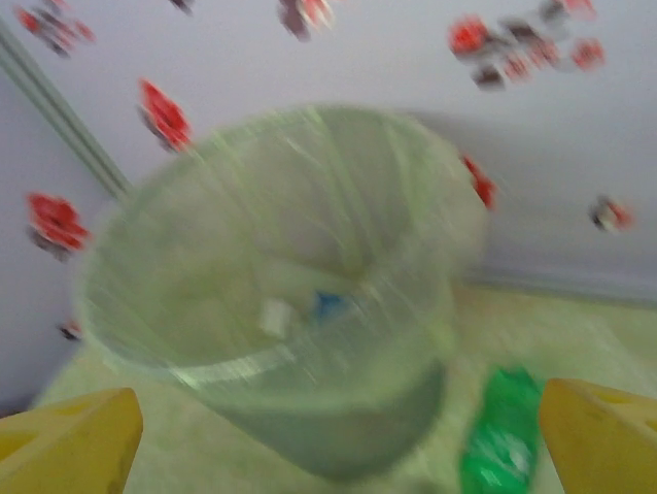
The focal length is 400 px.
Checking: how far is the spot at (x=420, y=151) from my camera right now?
I'd say 273 mm.
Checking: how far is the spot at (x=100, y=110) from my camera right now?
I'd say 617 mm.
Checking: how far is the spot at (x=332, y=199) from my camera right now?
I'd say 417 mm.
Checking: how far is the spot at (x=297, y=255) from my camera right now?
I'd say 463 mm.
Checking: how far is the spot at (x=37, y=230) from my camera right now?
I'd say 641 mm.
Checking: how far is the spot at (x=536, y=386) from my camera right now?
I'd say 374 mm.
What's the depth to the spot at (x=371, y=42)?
Maybe 386 mm.
